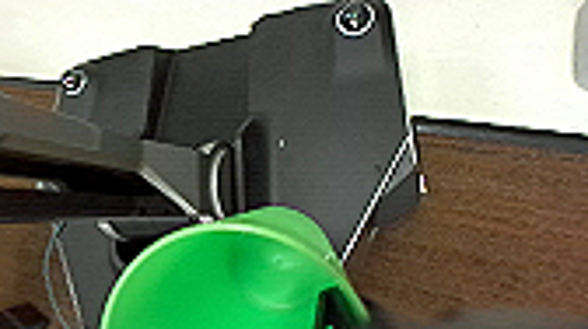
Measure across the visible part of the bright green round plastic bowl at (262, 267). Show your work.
Physical size: about 9.2 cm
Endpoints: (127, 267), (341, 267)
Apparent size = 341 - 127 = 214 px
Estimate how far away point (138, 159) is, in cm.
29.5
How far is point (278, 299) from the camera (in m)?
0.180
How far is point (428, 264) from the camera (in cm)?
64.0
